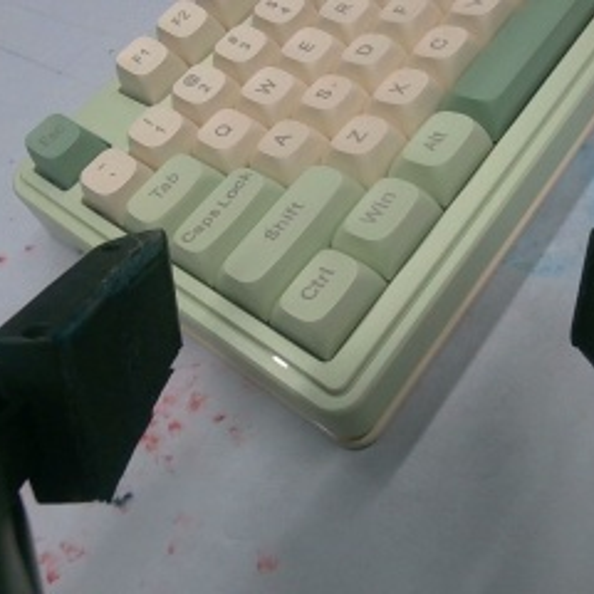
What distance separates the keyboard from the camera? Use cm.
13.8
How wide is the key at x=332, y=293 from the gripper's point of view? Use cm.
1.7
